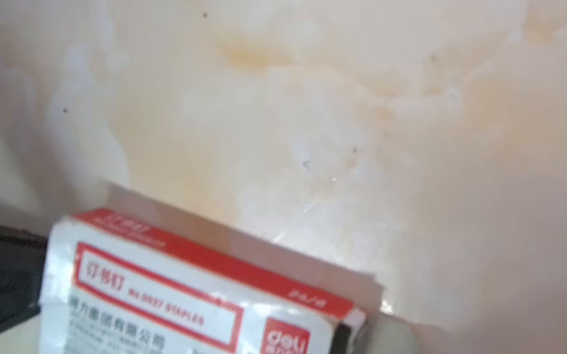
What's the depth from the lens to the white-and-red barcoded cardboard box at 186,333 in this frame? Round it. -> 11cm.
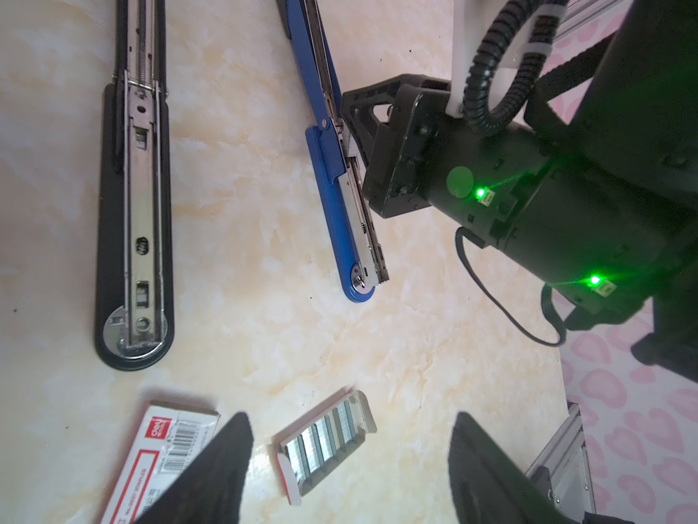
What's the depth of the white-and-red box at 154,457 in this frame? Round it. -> 16cm.
